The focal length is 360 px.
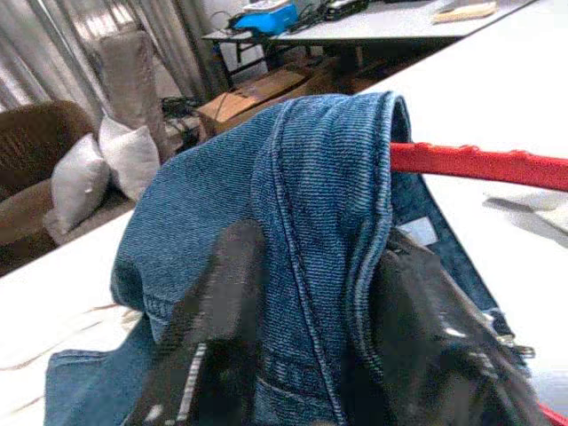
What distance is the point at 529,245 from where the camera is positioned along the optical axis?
0.285 metres

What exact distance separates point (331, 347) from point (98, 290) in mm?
375

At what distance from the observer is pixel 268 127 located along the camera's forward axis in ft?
0.357

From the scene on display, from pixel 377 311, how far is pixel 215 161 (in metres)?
0.076

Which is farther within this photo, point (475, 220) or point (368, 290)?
point (475, 220)

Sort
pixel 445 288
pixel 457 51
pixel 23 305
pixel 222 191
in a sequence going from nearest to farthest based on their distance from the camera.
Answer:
pixel 445 288
pixel 222 191
pixel 23 305
pixel 457 51

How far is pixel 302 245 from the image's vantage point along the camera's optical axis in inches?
3.43

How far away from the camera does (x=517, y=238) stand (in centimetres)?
29.2

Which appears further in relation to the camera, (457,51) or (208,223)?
(457,51)

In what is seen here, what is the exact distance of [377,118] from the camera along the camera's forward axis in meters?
0.084

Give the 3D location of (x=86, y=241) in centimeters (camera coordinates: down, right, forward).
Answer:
(3.7, -27.5, 48.9)

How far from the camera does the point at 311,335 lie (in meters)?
0.087

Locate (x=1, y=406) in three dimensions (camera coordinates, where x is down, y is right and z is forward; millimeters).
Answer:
(148, -221, 277)

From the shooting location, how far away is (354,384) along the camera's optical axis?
87mm

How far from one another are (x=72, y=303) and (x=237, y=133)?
0.361 metres

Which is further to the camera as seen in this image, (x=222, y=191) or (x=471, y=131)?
(x=471, y=131)

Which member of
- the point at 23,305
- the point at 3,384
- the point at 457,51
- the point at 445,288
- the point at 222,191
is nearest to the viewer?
the point at 445,288

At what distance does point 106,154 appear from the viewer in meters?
1.104

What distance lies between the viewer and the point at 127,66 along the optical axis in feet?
3.466

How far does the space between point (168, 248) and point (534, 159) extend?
0.115 meters

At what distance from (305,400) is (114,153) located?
3.763 feet

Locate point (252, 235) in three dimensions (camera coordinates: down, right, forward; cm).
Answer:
(0.5, -0.9, 8.9)

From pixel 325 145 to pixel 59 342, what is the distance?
35.1 centimetres
